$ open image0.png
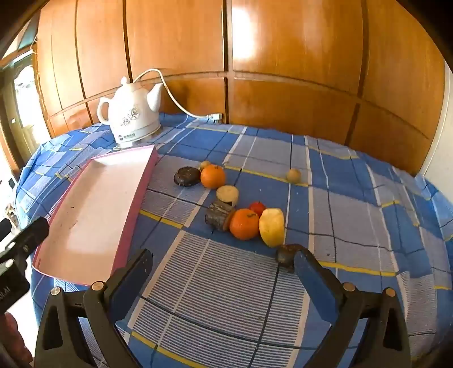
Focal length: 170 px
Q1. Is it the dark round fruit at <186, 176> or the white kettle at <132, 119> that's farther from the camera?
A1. the white kettle

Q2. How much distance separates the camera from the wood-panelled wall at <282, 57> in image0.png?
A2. 12.9 in

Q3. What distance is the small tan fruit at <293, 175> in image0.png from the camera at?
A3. 11.6 in

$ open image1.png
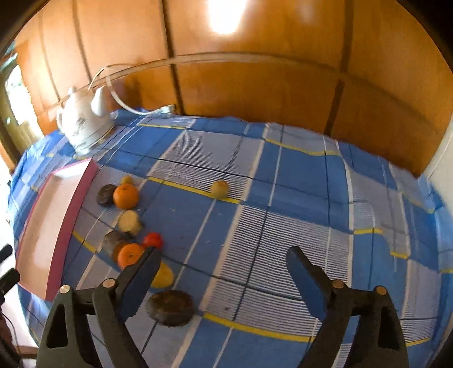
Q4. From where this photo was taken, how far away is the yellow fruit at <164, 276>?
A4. 6.7 in

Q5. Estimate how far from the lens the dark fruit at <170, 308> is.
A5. 5.4 in

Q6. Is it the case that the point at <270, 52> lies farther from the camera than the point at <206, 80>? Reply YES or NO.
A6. NO

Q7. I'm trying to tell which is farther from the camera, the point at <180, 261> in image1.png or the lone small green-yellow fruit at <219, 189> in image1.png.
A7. the lone small green-yellow fruit at <219, 189> in image1.png

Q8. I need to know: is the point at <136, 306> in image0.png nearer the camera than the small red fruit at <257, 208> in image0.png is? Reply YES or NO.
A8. YES

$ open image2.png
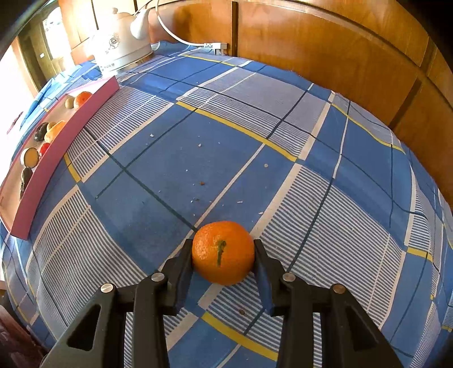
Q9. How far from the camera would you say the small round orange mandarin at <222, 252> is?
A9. 3.6 in

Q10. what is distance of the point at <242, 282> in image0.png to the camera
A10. 7.0 in

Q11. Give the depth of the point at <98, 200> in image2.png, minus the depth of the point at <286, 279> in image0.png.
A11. -1.7 in

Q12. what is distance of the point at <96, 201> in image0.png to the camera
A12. 10.4 in

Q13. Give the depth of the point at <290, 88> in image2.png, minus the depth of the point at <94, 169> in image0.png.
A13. -4.8 in

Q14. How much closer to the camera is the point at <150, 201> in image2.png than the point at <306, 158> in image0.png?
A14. 8.8 in

